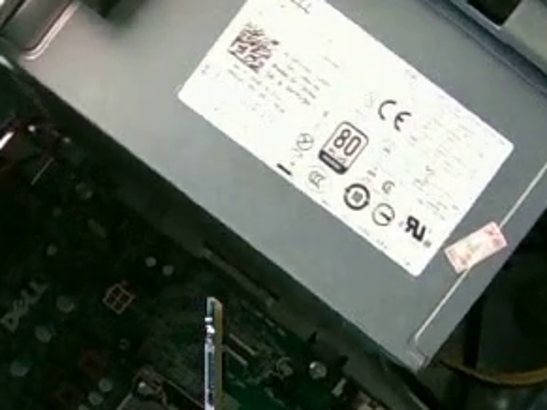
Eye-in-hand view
Tell me which of the surface at [42, 230] and the power supply at [376, 151] is more distant from the lens.
Answer: The surface at [42, 230] is the farther one.
Guess how far the surface at [484, 254] is from the lens.
Answer: 7.9 inches from the camera.
Tell me how far it is between the surface at [484, 254] and the power supply at [376, 151].
Answer: About 1.5 inches.
What is the distance between the camera and the surface at [328, 220]?
Answer: Its depth is about 7.7 inches.
